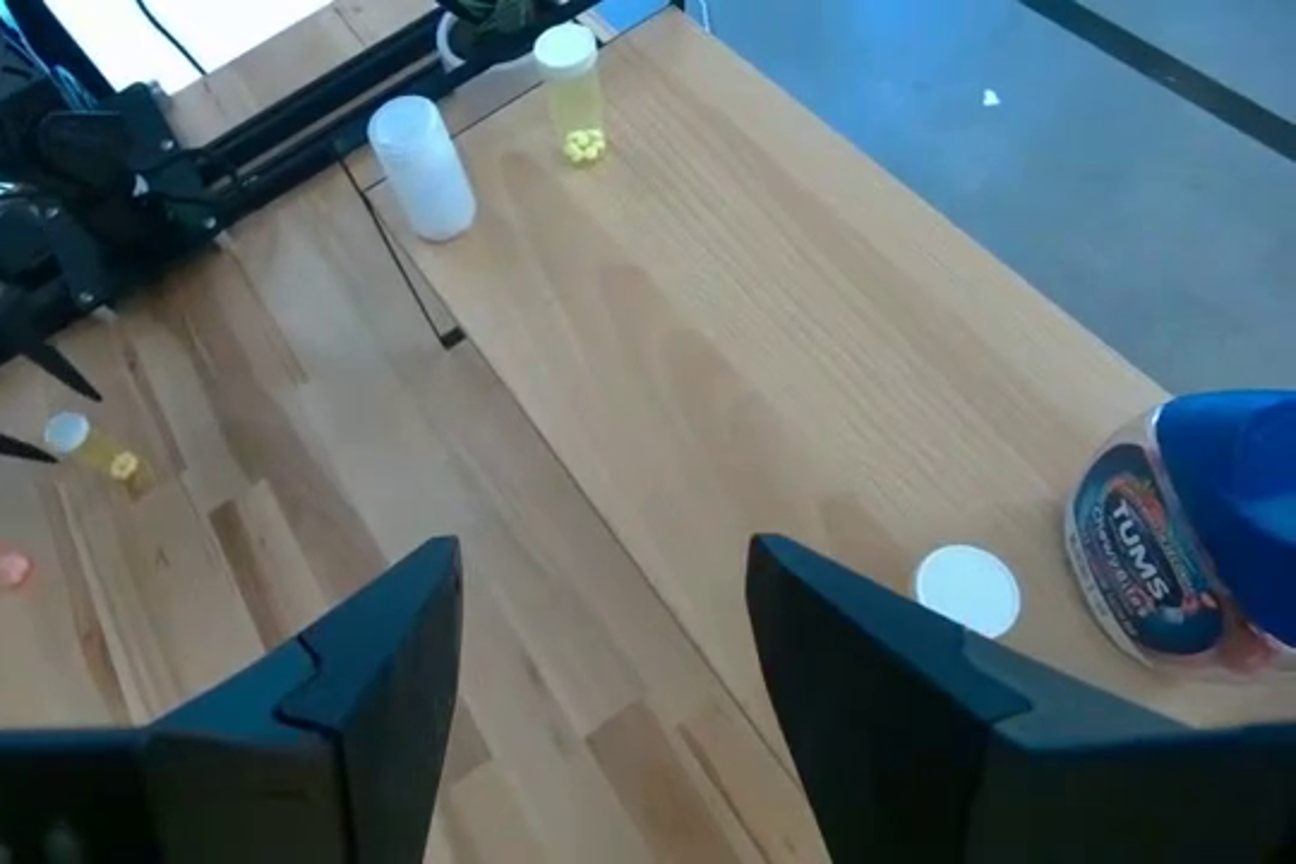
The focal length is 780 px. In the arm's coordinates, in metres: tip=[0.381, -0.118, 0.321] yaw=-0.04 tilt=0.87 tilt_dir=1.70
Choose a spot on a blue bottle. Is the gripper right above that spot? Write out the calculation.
Blue bottle: pixel (1201, 529)
Where the gripper would land: (694, 771)
Gap right in the image ~ 0.138 m
Gap up in the image ~ 0.037 m
Image right, in the arm's axes = (cos(yaw), sin(yaw)) = (cos(-0.04), sin(-0.04)) = (0.999, -0.040)
Image up, in the arm's axes = (-sin(yaw), cos(yaw)) = (0.040, 0.999)
Move = gap right * image right + gap up * image up = 0.138 * (0.999, -0.040) + 0.037 * (0.040, 0.999) = (0.139, 0.031) m
Goal = tip + move = (0.381, -0.118) + (0.139, 0.031) = (0.520, -0.087) m
Length of the move = sqrt(0.139**2 + 0.031**2) = 0.142 m
Lined up (within 0.02 m)? 0.142 >= 0.02, so no
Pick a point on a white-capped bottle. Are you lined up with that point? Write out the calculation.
White-capped bottle: pixel (966, 589)
Where the gripper would land: (694, 771)
Gap right in the image ~ 0.082 m
Gap up in the image ~ 0.027 m
Image right, in the arm's axes = (cos(yaw), sin(yaw)) = (cos(-0.04), sin(-0.04)) = (0.999, -0.040)
Image up, in the arm's axes = (-sin(yaw), cos(yaw)) = (0.040, 0.999)
Move = gap right * image right + gap up * image up = 0.082 * (0.999, -0.040) + 0.027 * (0.040, 0.999) = (0.083, 0.024) m
Goal = tip + move = (0.381, -0.118) + (0.083, 0.024) = (0.464, -0.094) m
Length of the move = sqrt(0.083**2 + 0.024**2) = 0.086 m
Lined up (within 0.02 m)? 0.086 >= 0.02, so no
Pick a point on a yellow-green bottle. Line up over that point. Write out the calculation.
Yellow-green bottle: pixel (572, 92)
Where the gripper would land: (694, 771)
Gap right in the image ~ -0.022 m
Gap up in the image ~ 0.253 m
Image right, in the arm's axes = (cos(yaw), sin(yaw)) = (cos(-0.04), sin(-0.04)) = (0.999, -0.040)
Image up, in the arm's axes = (-sin(yaw), cos(yaw)) = (0.040, 0.999)
Move = gap right * image right + gap up * image up = -0.022 * (0.999, -0.040) + 0.253 * (0.040, 0.999) = (-0.012, 0.254) m
Goal = tip + move = (0.381, -0.118) + (-0.012, 0.254) = (0.369, 0.136) m
Length of the move = sqrt((-0.012)**2 + 0.254**2) = 0.254 m
Lined up to begin with (within 0.02 m)? 0.254 >= 0.02, so no
